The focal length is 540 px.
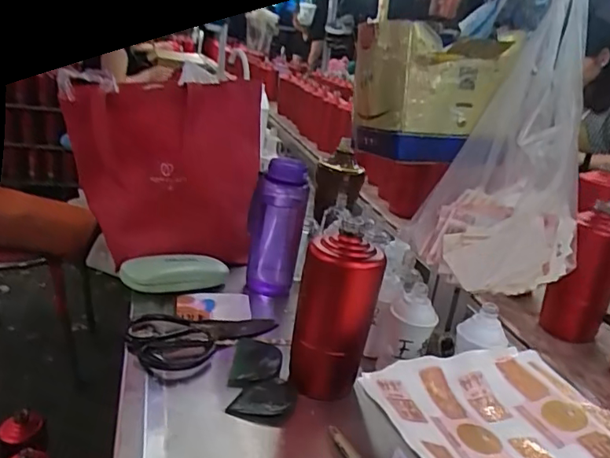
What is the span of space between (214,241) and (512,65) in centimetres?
47.7

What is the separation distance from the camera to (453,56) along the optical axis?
0.515 metres

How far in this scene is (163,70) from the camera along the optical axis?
2.421 metres

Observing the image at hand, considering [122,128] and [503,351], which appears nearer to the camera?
[503,351]

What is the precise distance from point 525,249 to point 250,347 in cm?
33.2

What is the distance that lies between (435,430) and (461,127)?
0.289 metres

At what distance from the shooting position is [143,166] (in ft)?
2.464

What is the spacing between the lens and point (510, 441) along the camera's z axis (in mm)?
495

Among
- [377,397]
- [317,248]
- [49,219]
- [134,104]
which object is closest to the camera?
[377,397]

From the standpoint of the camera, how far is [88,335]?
1.643 m

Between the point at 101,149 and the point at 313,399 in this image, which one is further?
the point at 101,149

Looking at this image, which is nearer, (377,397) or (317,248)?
(377,397)

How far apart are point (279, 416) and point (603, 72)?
1.785 meters

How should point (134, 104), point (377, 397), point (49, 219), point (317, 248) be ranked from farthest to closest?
point (49, 219) > point (134, 104) > point (317, 248) > point (377, 397)

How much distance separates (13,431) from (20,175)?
1.924 m

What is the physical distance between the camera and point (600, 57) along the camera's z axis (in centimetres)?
177.7

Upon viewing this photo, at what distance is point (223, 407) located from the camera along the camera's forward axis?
550 millimetres

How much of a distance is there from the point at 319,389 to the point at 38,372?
115.3 cm

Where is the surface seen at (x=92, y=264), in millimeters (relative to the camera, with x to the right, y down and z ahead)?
(-818, 135, 2074)

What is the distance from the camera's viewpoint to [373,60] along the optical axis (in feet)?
1.829

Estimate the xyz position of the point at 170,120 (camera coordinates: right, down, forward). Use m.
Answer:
(-0.186, -0.151, 0.748)

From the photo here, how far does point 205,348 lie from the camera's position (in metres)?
0.629

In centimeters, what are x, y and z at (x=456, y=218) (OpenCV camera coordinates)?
(16.0, -1.1, 57.1)
